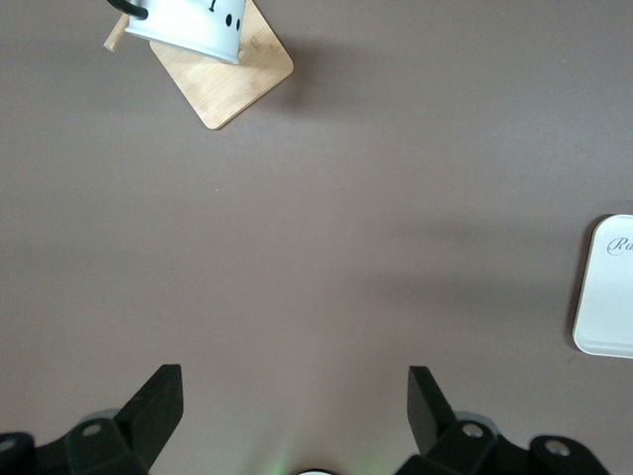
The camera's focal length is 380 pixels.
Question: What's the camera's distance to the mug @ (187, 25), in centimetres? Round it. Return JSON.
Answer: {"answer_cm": 30}

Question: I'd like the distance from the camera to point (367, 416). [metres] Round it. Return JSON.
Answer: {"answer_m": 0.65}

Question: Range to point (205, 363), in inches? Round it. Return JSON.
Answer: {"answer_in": 26}

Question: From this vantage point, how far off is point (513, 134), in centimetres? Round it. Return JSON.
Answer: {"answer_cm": 55}

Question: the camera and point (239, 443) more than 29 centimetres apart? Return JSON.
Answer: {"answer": true}

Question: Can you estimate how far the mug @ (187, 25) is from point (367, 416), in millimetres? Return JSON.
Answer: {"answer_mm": 615}

